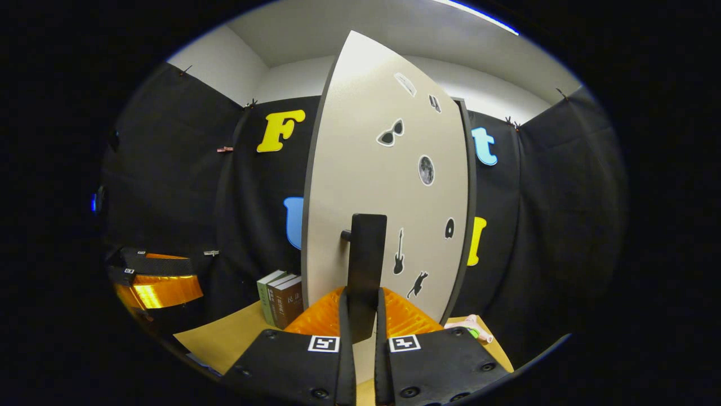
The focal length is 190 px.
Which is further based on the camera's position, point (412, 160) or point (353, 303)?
point (412, 160)

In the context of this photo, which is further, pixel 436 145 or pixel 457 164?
pixel 457 164

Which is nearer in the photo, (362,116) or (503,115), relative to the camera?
(362,116)

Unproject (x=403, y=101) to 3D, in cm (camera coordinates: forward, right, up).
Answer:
(21.5, 5.7, 15.7)

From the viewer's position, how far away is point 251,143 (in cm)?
83.6

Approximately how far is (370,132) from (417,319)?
189 mm

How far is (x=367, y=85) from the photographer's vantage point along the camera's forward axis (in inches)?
7.18

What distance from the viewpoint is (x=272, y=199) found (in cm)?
80.7

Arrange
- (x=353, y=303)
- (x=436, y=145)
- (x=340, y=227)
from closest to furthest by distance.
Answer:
(x=353, y=303), (x=340, y=227), (x=436, y=145)

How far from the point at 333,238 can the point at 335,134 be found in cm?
10.7

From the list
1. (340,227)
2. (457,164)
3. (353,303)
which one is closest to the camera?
(353,303)

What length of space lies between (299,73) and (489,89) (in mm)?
1735

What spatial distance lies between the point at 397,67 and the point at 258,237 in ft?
3.114

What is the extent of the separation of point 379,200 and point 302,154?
2.419 ft

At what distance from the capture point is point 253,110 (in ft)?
2.863

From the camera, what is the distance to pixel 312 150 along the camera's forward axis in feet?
0.486

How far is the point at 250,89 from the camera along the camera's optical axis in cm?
110.2

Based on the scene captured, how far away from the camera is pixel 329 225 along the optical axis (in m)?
0.147

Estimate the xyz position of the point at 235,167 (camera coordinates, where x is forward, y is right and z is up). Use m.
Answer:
(0.824, -0.714, 0.206)

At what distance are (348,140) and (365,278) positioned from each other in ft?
0.448

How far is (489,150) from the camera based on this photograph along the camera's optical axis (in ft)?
2.474

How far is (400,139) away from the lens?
206mm

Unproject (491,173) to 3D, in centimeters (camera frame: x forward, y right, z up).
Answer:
(74.9, 65.9, 15.2)
